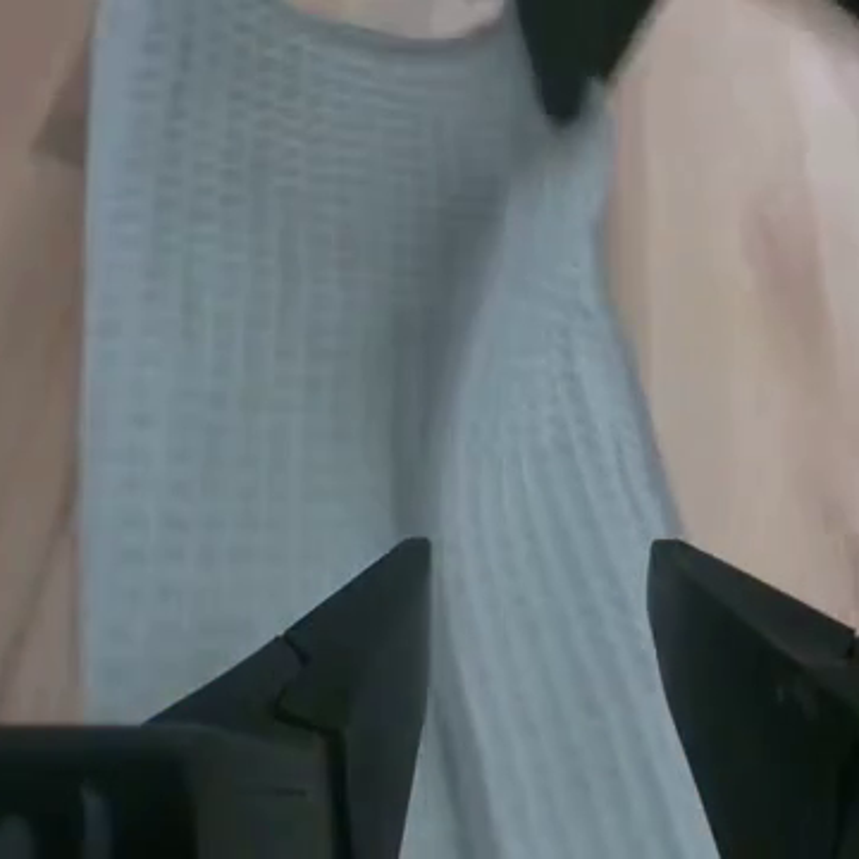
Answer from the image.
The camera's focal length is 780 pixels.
tool tip to the cloth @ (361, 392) along axis	3 inches
